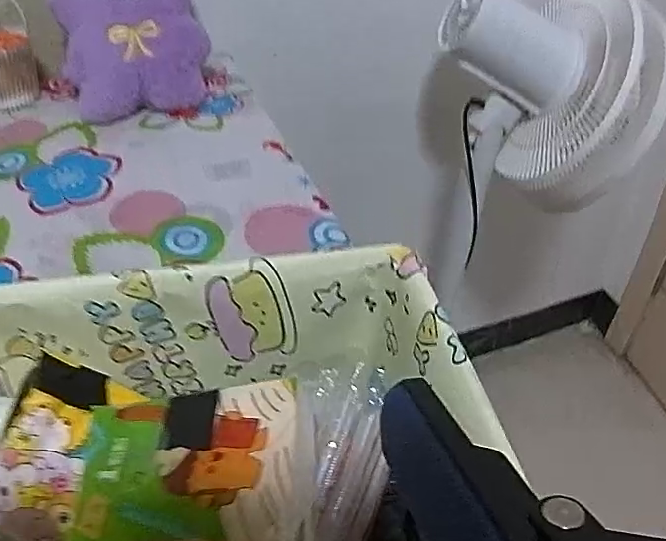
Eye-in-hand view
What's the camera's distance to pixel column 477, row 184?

Roughly 74.3 centimeters.

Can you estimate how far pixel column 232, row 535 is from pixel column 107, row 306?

About 9.8 centimeters, straight-line.

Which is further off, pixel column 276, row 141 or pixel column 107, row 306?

The more distant is pixel column 276, row 141.

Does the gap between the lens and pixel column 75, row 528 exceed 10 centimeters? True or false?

True

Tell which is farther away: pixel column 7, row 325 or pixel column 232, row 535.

I think pixel column 7, row 325.

